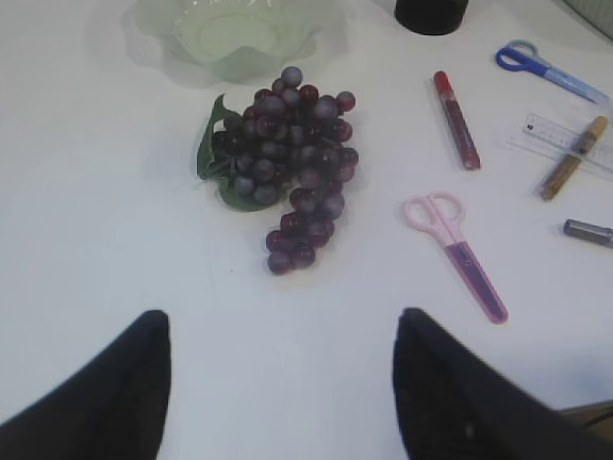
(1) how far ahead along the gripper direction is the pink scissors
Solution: roughly 29.5cm
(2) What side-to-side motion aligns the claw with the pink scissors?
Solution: right by 13.6cm
